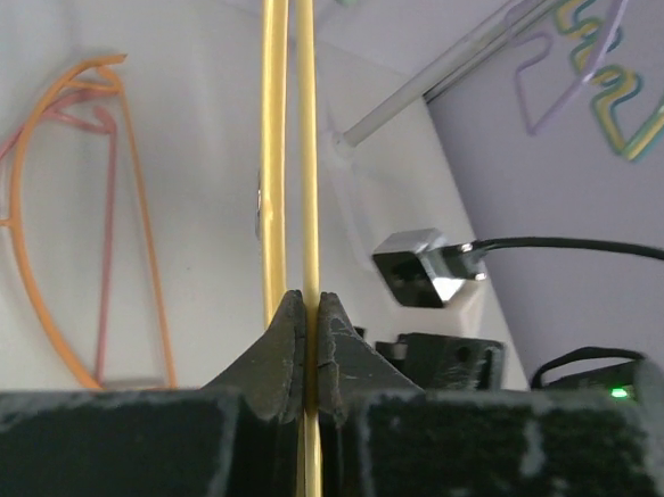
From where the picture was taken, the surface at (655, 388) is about 247 millimetres away.
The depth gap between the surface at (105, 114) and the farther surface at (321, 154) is 195 millimetres.
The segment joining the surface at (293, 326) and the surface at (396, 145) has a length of 768 millimetres.
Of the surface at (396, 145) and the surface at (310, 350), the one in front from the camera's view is the surface at (310, 350).
